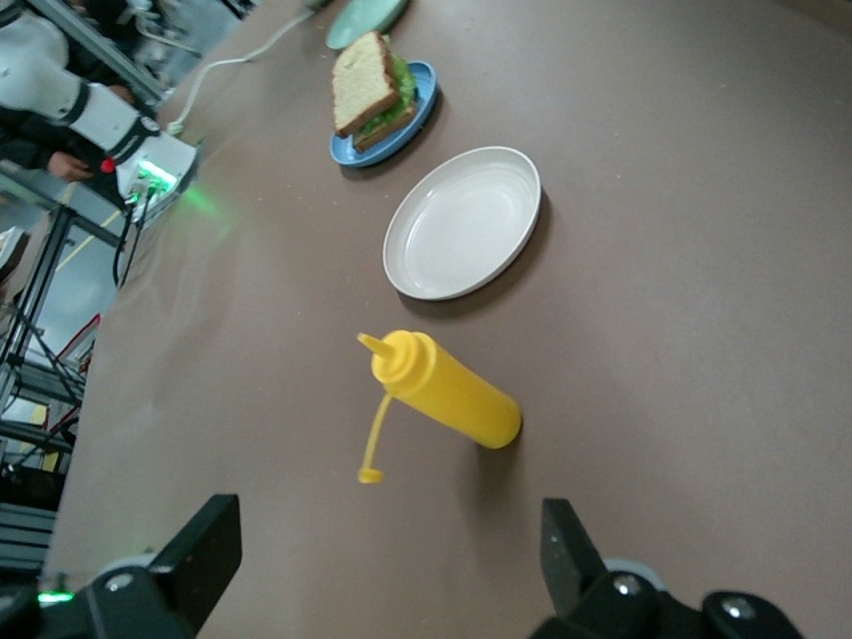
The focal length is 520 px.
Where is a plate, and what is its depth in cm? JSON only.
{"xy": [466, 220], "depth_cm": 57.8}
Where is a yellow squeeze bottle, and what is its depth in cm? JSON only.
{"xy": [418, 373], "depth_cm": 32.8}
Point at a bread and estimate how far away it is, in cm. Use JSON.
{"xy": [365, 92], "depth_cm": 72.4}
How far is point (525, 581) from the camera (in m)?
0.37
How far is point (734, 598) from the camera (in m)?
0.10
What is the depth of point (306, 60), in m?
1.14
